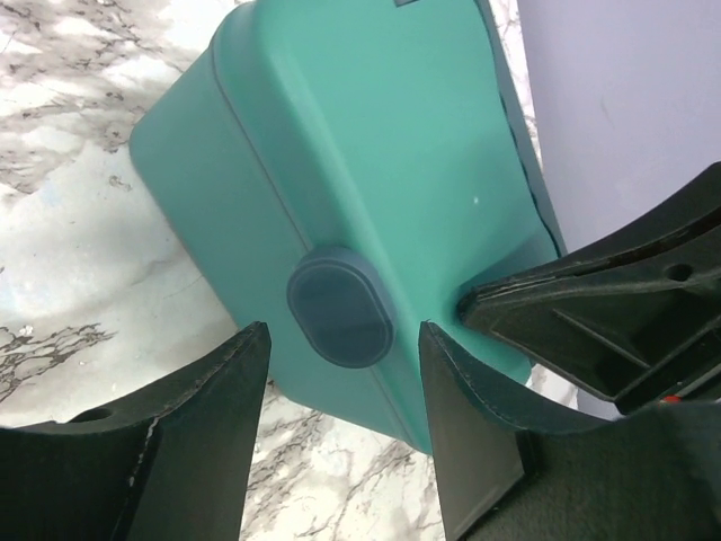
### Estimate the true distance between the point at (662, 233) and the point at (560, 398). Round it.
20 inches

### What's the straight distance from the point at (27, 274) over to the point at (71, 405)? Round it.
3 inches

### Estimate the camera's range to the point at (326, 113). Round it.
6 inches

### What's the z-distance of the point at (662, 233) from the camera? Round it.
7 inches

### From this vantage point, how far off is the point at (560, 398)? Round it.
24 inches

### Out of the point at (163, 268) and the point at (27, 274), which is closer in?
the point at (27, 274)

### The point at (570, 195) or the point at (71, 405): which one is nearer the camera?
the point at (71, 405)

